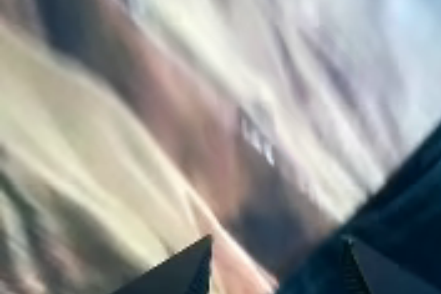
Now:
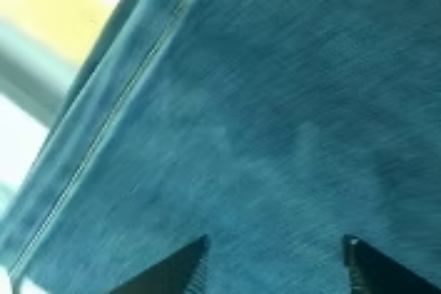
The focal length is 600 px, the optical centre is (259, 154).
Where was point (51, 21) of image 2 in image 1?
out of view
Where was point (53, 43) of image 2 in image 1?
out of view
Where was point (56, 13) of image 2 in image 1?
out of view
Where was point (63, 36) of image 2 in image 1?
out of view
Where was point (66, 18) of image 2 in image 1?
out of view
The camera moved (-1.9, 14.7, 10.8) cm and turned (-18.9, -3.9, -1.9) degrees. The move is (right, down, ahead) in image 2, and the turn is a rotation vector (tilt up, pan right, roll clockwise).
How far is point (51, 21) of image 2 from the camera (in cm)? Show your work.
Same point in image 1: out of view, so can't triangulate
Estimated depth ≈ 24.2 cm
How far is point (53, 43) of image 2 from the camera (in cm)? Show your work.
Same point in image 1: out of view, so can't triangulate
Estimated depth ≈ 24.3 cm
